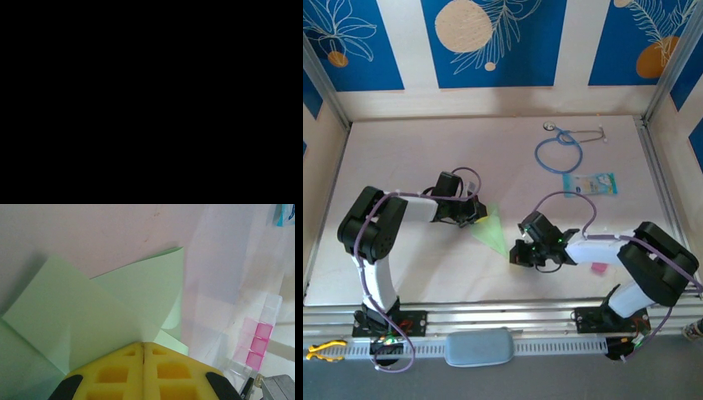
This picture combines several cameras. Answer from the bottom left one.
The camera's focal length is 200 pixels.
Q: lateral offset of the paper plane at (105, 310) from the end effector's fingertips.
1.4 centimeters left.
